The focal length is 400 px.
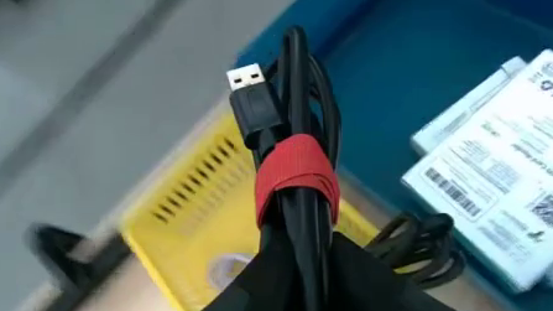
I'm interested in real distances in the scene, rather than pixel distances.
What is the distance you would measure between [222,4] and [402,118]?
1.526 m

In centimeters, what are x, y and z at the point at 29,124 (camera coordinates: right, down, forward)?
(-112.7, -14.0, 182.5)

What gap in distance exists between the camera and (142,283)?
0.305 m

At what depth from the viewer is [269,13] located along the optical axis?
5.089 feet

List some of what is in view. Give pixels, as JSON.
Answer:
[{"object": "red band", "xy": [296, 167]}]

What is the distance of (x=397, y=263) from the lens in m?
0.171

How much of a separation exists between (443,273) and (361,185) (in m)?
0.113

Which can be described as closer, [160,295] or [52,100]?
[160,295]

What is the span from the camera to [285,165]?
4.02 inches

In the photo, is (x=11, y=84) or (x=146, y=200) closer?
(x=146, y=200)

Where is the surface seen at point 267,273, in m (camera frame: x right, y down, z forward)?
(-0.002, 0.023, 0.079)

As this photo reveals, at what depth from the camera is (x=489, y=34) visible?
29.0cm

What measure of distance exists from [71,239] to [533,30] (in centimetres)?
38.3

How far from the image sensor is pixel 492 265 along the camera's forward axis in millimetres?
202

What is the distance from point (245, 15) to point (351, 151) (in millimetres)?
1422

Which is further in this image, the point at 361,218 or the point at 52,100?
the point at 52,100

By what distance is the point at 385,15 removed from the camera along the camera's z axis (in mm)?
325

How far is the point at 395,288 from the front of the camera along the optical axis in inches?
2.83
